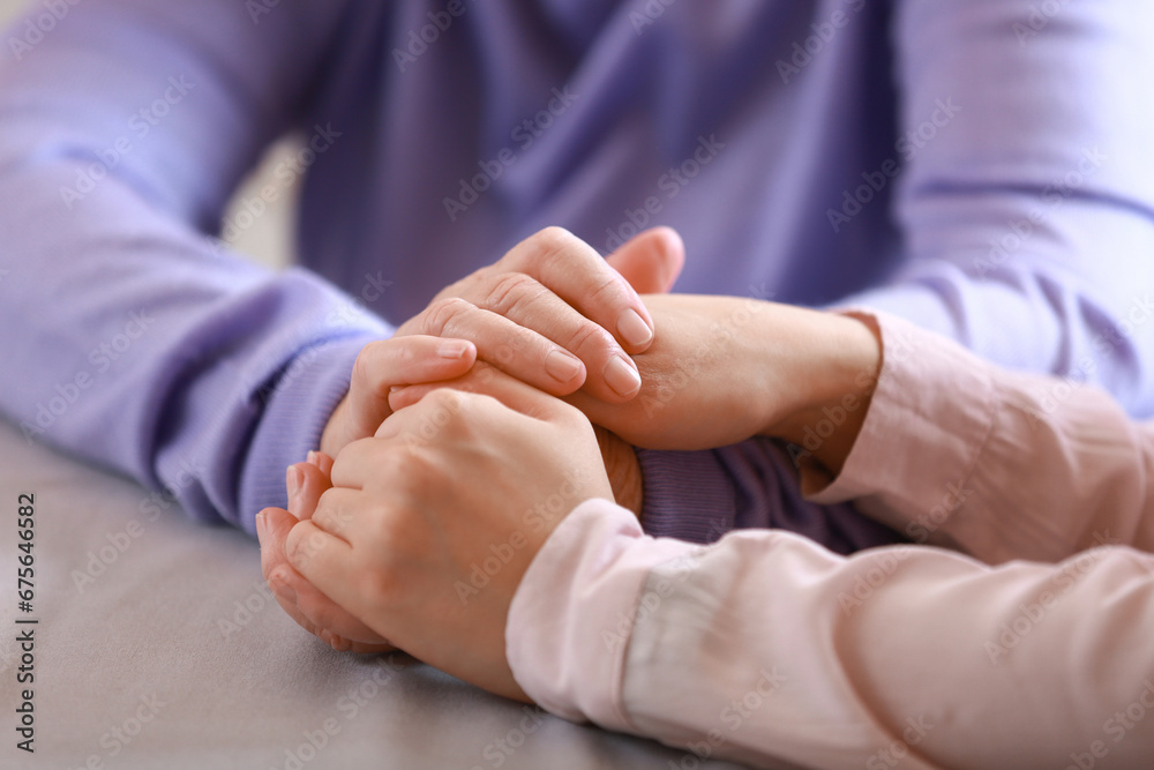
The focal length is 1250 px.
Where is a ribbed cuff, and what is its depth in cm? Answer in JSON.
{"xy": [294, 420], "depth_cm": 64.9}
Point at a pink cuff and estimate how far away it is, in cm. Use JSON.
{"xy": [584, 613], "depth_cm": 48.1}
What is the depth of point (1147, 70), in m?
0.861
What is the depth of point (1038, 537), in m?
0.616
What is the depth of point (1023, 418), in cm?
62.6
